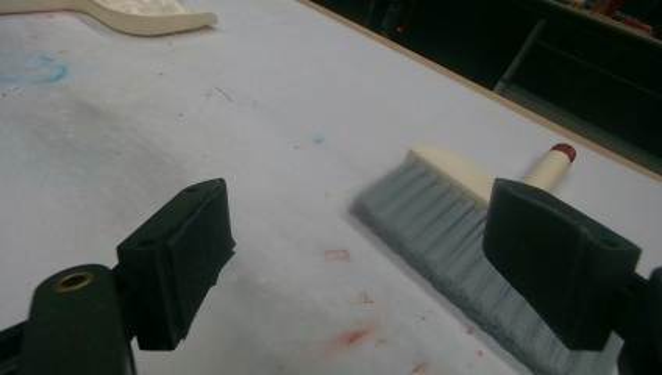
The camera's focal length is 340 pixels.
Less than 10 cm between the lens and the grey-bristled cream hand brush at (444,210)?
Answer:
no
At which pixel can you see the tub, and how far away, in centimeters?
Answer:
not found
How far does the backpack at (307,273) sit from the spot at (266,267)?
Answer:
can't see any backpack
